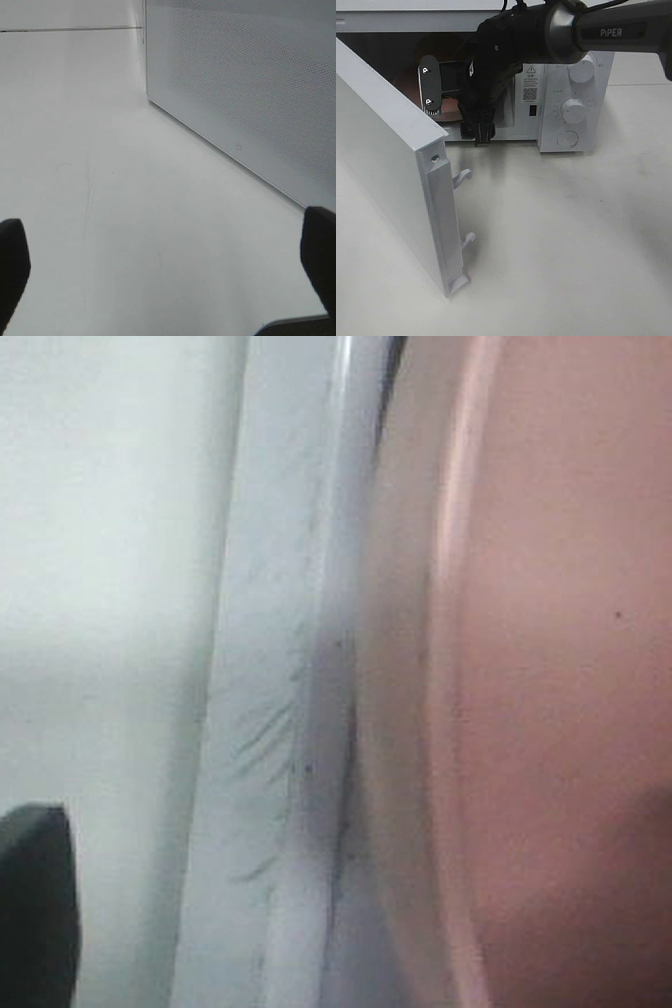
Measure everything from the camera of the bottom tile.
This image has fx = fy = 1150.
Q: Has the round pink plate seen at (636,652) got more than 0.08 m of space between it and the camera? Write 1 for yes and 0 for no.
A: 1
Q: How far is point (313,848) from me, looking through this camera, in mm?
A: I'd estimate 142 mm.
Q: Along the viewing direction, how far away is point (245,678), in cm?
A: 15.1 cm or so.
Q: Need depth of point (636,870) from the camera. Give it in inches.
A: Roughly 6.4 in from the viewpoint.
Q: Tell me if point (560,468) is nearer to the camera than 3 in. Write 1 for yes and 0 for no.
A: 0
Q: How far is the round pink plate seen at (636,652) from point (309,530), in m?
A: Just about 0.054 m.
